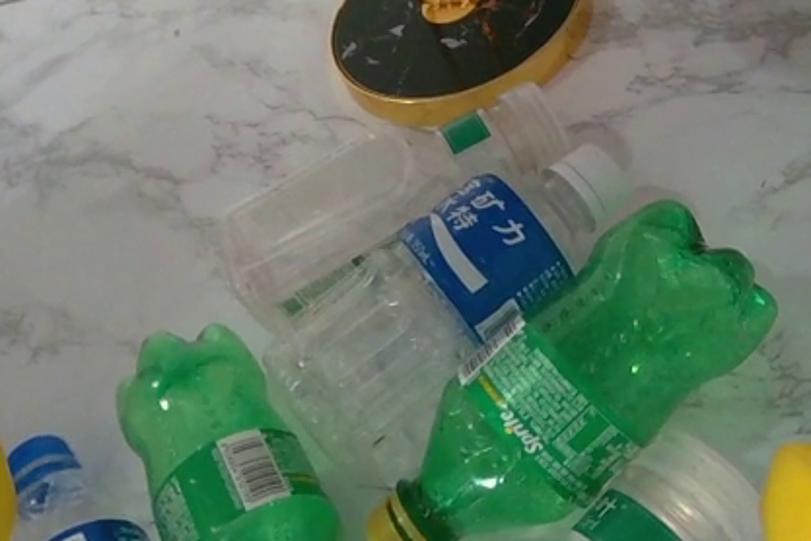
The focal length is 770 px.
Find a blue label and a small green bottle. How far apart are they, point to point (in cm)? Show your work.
Blue label: at (485, 248), depth ≈ 28.6 cm
Small green bottle: at (247, 520), depth ≈ 26.0 cm
Gap in the image plane ≈ 12.4 cm
Depth gap = 28.6 − 26.0 = 2.6 cm
Straight-line distance = √(gap in the image plane² + depth gap²) = √(12.4² + 2.6²) = 12.7 cm
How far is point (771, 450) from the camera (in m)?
0.27
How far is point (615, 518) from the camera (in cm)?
23.3
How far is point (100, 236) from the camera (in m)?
0.47
